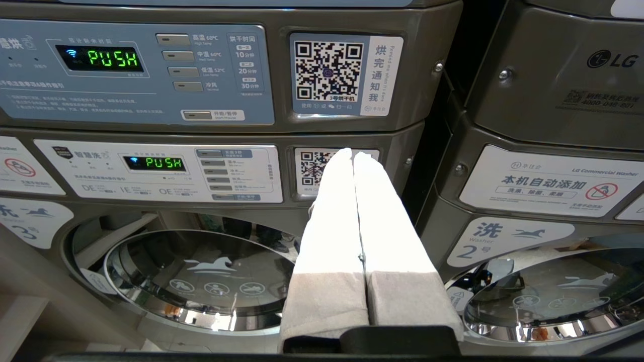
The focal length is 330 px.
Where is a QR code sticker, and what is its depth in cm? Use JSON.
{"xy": [327, 59], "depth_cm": 29.8}
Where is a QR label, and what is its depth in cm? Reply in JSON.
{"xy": [312, 157], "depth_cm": 39.3}
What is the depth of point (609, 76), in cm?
29.5
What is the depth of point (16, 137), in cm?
37.8
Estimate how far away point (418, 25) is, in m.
0.277
